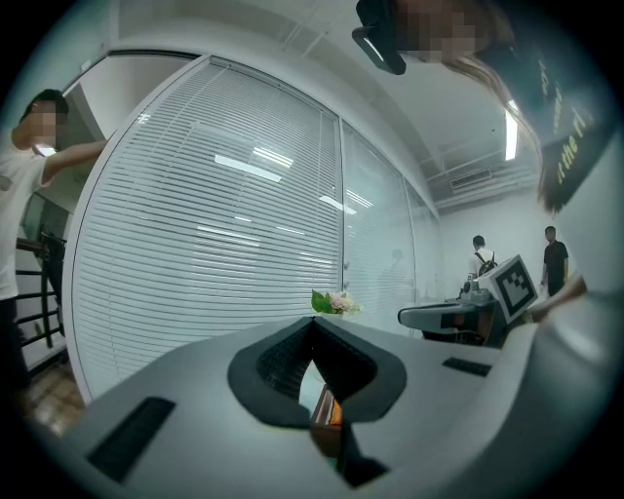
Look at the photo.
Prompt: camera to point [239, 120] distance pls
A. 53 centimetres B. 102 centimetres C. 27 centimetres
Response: A. 53 centimetres

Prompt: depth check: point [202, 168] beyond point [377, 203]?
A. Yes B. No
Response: B. No

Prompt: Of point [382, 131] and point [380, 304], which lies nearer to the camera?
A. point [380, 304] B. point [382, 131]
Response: A. point [380, 304]

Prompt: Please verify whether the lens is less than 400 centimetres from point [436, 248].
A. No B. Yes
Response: B. Yes

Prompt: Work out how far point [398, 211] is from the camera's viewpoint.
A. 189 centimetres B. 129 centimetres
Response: B. 129 centimetres

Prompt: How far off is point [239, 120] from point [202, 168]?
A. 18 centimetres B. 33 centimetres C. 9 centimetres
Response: B. 33 centimetres

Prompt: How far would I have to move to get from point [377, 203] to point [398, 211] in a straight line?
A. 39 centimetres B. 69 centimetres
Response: A. 39 centimetres

